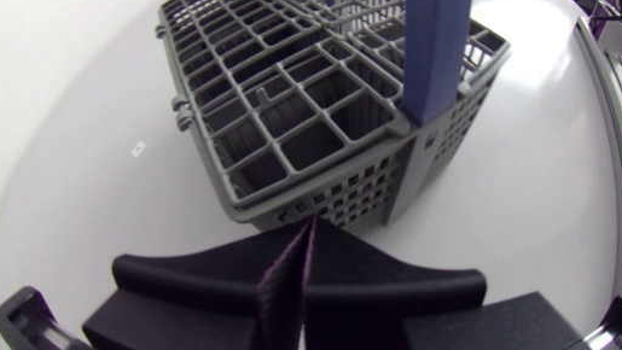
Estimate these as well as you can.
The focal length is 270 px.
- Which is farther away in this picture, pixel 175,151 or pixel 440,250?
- Pixel 175,151.
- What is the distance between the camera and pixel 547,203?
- Around 16.8 centimetres.
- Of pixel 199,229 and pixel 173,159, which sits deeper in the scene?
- Pixel 173,159.
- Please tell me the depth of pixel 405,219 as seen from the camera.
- Around 18.8 centimetres.
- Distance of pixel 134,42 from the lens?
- Around 41.2 centimetres.
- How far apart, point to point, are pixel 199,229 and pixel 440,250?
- Around 18.4 centimetres.
